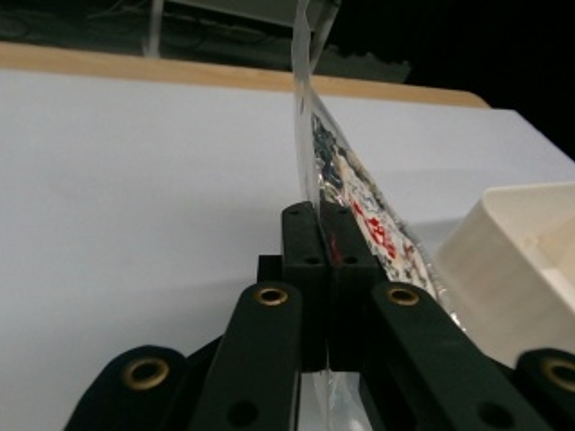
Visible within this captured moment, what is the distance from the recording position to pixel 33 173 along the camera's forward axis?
0.896 ft

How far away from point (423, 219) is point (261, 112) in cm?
20.6

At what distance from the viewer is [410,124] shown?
534mm

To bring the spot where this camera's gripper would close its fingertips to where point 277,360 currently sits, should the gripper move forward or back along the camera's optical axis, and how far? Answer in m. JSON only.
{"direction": "back", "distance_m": 0.058}

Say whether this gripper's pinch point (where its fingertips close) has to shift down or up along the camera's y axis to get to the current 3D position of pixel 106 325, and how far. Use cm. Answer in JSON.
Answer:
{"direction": "down", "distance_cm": 5.6}

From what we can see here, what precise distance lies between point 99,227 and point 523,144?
636 mm

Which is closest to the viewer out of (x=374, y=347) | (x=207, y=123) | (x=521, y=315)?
(x=374, y=347)

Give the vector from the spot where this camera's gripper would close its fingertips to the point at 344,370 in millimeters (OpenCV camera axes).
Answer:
(6, 26, -30)

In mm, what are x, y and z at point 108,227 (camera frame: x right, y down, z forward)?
(-124, 8, 265)

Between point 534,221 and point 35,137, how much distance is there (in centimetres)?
43.8

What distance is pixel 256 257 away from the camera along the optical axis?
11.41 inches

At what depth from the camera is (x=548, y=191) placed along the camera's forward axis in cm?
33.2

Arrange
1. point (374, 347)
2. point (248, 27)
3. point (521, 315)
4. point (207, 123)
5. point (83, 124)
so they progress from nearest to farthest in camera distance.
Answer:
point (374, 347) → point (521, 315) → point (83, 124) → point (207, 123) → point (248, 27)

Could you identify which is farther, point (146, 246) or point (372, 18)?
point (372, 18)

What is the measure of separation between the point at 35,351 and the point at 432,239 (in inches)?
13.10

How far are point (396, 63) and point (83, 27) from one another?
6.223ft

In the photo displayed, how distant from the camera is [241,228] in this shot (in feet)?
0.999

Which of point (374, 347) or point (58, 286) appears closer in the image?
point (374, 347)

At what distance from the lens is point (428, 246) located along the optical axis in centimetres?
37.4

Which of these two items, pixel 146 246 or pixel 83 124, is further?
pixel 83 124

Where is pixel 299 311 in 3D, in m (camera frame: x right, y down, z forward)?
(0.002, 0.017, 0.068)

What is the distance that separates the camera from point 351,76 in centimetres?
225.0

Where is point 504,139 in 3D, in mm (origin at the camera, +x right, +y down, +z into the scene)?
(337, -119, 616)

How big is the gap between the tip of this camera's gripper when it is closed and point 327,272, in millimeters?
32

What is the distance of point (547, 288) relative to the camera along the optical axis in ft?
0.786

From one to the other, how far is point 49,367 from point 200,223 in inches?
5.27

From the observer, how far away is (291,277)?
0.268 ft
